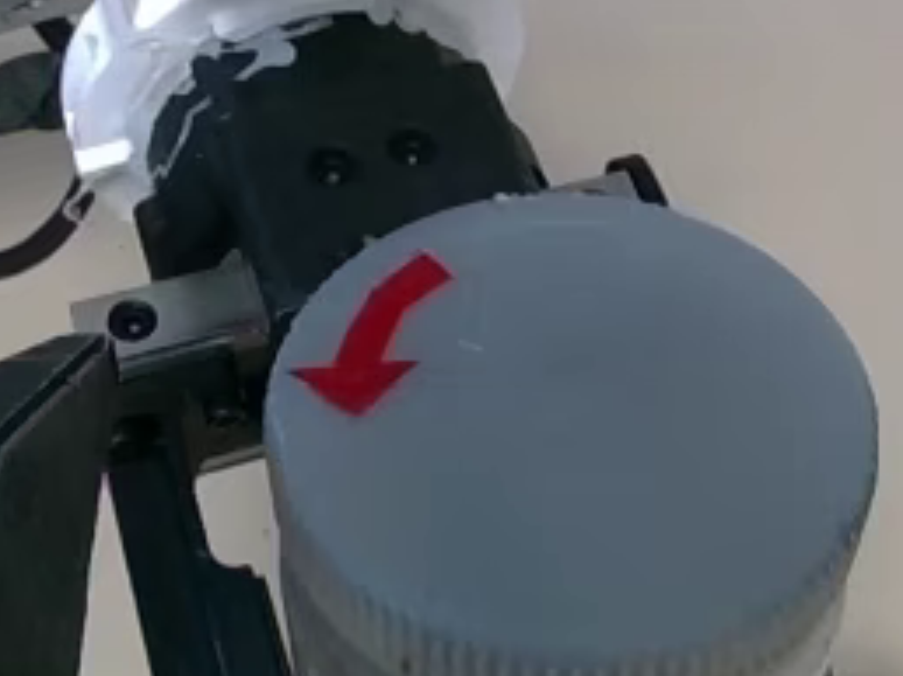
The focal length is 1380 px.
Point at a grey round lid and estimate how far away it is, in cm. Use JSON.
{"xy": [575, 429], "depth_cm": 10.9}
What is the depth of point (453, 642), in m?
0.10
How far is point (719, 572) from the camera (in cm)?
9.9
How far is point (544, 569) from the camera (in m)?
0.10
